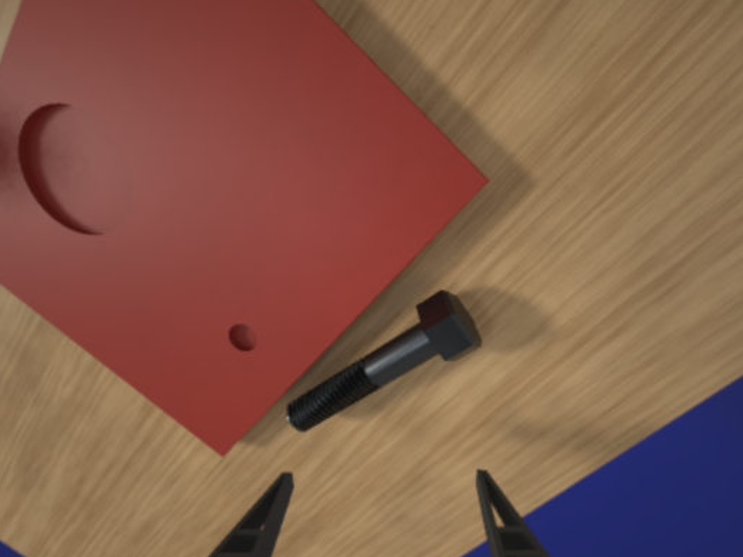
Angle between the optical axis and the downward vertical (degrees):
20
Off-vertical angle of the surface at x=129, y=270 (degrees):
90
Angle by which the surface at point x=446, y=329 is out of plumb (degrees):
89
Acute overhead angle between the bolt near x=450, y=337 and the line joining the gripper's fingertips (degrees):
35
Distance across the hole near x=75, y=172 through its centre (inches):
2
